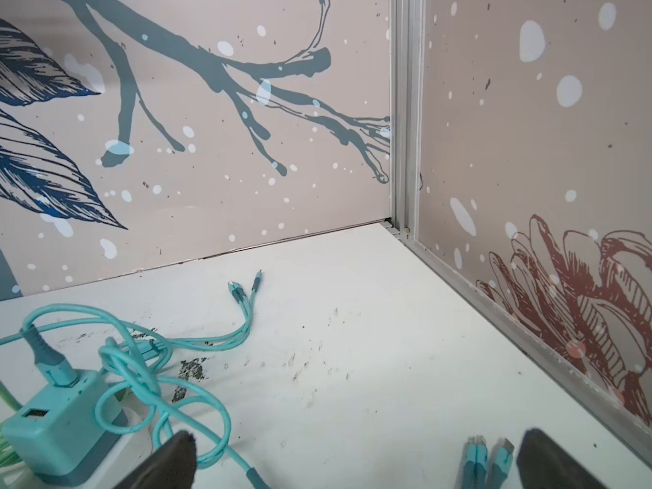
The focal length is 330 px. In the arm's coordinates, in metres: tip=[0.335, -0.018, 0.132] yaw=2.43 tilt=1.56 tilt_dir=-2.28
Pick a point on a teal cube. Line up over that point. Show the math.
Teal cube: at (56, 436)
Going straight down, the gripper lands: below the image
Offset right in the image ≈ -0.158 m
Offset up in the image ≈ 0.051 m
Image right, in the arm's axes = (cos(yaw), sin(yaw)) = (cos(2.43), sin(2.43)) = (-0.757, 0.653)
Image up, in the arm's axes = (-sin(yaw), cos(yaw)) = (-0.653, -0.757)
Move = offset right · image right + offset up · image up = -0.158 · (-0.757, 0.653) + 0.051 · (-0.653, -0.757) = (0.086, -0.142) m
New position = tip + move = (0.335, -0.018) + (0.086, -0.142) = (0.421, -0.160) m
Length of the move = √(0.086² + (-0.142)²) = 0.166 m
Already lined up (within 0.02 m)? 0.166 ≥ 0.02, so no
